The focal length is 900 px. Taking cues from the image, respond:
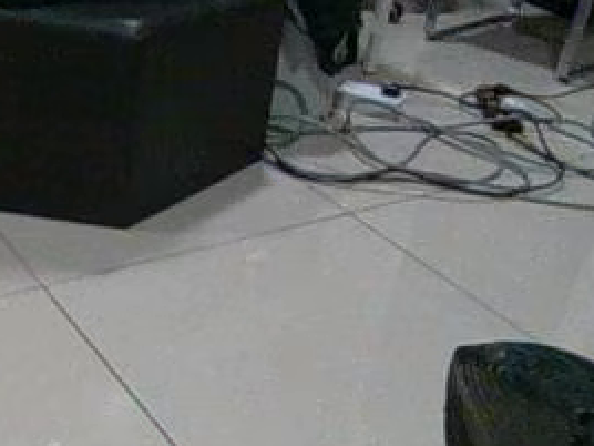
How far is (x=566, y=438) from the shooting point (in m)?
0.080

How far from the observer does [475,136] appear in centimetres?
171.1

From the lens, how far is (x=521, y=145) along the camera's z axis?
169.9 centimetres

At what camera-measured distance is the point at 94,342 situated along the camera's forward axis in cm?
102.6

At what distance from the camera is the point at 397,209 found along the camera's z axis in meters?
1.426

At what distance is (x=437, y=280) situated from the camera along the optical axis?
1.262 meters

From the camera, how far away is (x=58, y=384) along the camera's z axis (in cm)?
95.2

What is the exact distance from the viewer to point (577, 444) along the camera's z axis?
0.078 m
